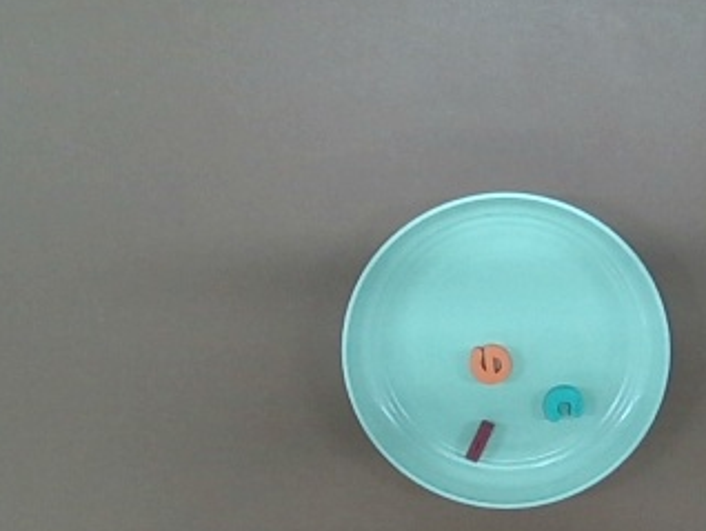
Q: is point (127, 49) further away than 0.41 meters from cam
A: Yes.
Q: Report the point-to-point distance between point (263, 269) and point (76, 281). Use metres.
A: The distance is about 0.121 meters.
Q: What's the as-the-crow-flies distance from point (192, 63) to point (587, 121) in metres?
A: Roughly 0.238 meters.
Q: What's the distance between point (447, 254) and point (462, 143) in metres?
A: roughly 0.067 meters
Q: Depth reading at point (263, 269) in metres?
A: Around 0.554 meters.
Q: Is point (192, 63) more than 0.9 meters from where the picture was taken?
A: No.
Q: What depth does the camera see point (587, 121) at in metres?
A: The depth is 0.502 meters.
